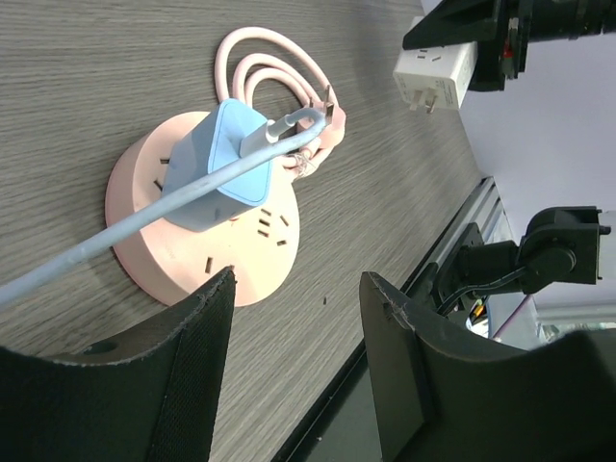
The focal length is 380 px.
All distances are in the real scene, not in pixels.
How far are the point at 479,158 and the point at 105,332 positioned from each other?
691 millimetres

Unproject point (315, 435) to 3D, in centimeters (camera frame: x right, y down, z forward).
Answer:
(0.4, 12.8, 23.7)

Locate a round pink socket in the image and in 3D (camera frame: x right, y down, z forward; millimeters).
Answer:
(207, 254), at (-47, 10, 174)

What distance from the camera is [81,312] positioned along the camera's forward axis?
155 mm

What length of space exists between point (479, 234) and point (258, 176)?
1.581 ft

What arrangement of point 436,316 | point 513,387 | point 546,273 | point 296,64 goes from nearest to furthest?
1. point 513,387
2. point 436,316
3. point 296,64
4. point 546,273

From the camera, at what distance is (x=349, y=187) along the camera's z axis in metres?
0.33

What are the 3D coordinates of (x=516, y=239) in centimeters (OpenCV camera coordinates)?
(39.8, 1.2, 71.9)

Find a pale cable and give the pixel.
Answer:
[88, 252]

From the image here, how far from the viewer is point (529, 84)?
60.7 centimetres

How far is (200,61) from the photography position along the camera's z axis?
0.761 ft

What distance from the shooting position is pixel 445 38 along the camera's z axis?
32.3 centimetres

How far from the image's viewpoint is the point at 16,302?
13.9 centimetres

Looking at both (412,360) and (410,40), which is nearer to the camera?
(412,360)

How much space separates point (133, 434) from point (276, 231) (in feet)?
0.50

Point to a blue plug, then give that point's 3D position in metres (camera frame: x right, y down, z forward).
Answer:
[195,158], at (-0.043, -0.028, 0.144)

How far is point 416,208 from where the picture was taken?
42.5cm

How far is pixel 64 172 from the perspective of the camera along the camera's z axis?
0.16 metres

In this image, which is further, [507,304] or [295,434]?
[507,304]

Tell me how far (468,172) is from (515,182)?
0.14 meters
